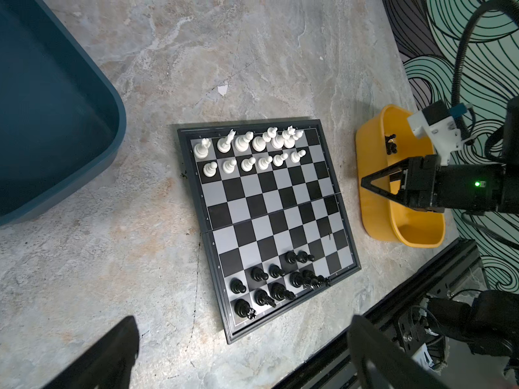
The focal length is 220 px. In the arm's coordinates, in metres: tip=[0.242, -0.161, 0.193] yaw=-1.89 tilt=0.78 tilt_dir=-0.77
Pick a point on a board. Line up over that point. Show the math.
Board: at (268, 212)
Spot straight below the gripper: (177, 278)
Offset right in the picture: about 0.115 m
Offset up in the picture: about 0.079 m
Picture right, in the arm's axes = (cos(yaw), sin(yaw)) = (cos(-1.89), sin(-1.89)) = (-0.314, -0.949)
Picture up, in the arm's axes = (-sin(yaw), cos(yaw)) = (0.949, -0.314)
Move = offset right * picture right + offset up * picture up = 0.115 * (-0.314, -0.949) + 0.079 * (0.949, -0.314) = (0.039, -0.134) m
New position = tip + move = (0.242, -0.161) + (0.039, -0.134) = (0.281, -0.295) m
Length of the move = sqrt(0.039^2 + (-0.134)^2) = 0.140 m
Already lined up (within 0.02 m)? 0.140 >= 0.02, so no
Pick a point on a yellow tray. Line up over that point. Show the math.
Yellow tray: at (391, 222)
Spot straight below the gripper: (177, 278)
Offset right in the picture: about 0.333 m
Offset up in the picture: about 0.074 m
Picture right, in the arm's axes = (cos(yaw), sin(yaw)) = (cos(-1.89), sin(-1.89)) = (-0.314, -0.949)
Picture up, in the arm's axes = (-sin(yaw), cos(yaw)) = (0.949, -0.314)
Move = offset right * picture right + offset up * picture up = 0.333 * (-0.314, -0.949) + 0.074 * (0.949, -0.314) = (-0.034, -0.339) m
New position = tip + move = (0.242, -0.161) + (-0.034, -0.339) = (0.208, -0.500) m
Length of the move = sqrt((-0.034)^2 + (-0.339)^2) = 0.341 m
Already lined up (within 0.02 m)? 0.341 >= 0.02, so no
